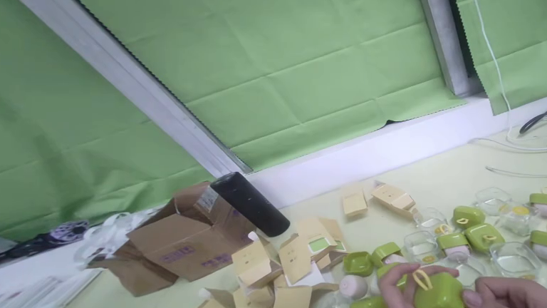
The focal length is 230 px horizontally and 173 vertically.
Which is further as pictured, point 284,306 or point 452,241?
point 284,306

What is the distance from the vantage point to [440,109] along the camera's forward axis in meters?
0.524

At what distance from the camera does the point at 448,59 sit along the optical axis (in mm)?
476

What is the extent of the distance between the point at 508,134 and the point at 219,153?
0.803 metres

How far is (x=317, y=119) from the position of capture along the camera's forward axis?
2.151 feet

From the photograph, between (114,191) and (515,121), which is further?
(114,191)

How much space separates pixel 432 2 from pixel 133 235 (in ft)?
2.984

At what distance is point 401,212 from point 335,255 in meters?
0.158

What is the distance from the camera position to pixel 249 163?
788 millimetres

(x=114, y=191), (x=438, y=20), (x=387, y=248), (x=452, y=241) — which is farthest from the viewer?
(x=114, y=191)

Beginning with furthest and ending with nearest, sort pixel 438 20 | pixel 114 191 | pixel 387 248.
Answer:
pixel 114 191, pixel 438 20, pixel 387 248

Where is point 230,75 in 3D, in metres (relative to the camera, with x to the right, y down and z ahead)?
(-0.097, -0.259, 0.623)

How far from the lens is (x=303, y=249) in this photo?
41.4 centimetres

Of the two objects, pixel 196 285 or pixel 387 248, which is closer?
pixel 387 248

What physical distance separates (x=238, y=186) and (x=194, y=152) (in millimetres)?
240

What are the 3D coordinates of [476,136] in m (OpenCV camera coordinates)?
(0.545, -0.062, 0.487)

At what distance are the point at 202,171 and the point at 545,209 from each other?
841mm

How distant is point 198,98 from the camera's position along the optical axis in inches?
26.75

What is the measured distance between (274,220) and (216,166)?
28.1cm

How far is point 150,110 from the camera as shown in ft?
2.265

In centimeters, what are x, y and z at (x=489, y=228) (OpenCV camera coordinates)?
(30.6, 14.9, 25.9)

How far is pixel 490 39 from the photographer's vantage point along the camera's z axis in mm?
401

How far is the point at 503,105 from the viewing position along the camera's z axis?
442 millimetres
